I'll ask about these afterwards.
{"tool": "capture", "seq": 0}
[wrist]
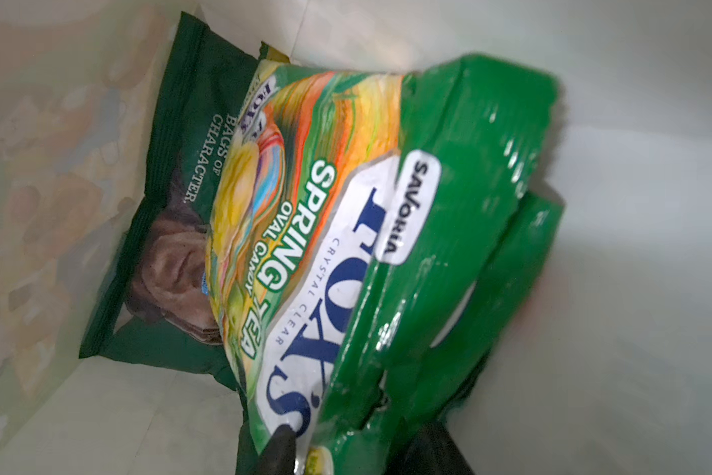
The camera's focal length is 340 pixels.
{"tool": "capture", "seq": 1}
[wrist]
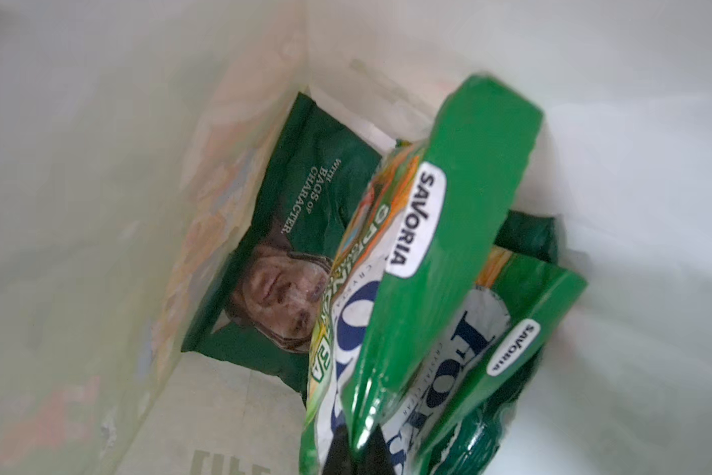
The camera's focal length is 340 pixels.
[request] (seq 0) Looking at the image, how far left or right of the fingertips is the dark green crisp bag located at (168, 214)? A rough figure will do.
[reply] Left: 110mm.
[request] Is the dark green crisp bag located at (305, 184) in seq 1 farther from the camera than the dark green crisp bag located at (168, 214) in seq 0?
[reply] Yes.
